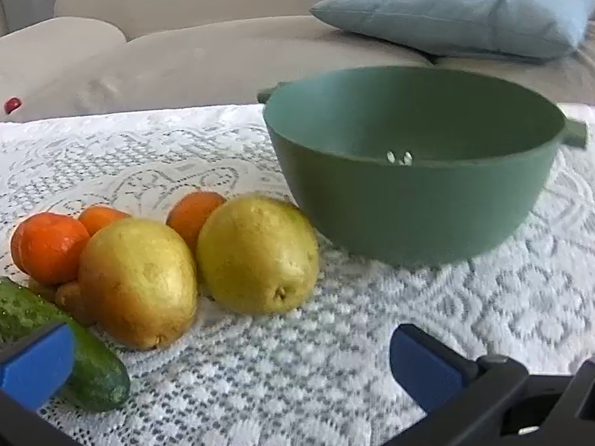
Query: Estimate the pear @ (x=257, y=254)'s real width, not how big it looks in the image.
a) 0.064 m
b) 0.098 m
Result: a
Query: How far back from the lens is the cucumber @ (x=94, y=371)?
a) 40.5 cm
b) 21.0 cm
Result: b
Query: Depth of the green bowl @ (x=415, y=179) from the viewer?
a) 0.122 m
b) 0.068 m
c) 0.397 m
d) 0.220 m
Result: d
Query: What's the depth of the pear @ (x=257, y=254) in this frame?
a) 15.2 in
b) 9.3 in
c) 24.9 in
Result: b
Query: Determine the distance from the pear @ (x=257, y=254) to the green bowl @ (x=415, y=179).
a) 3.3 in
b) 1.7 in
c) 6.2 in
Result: a
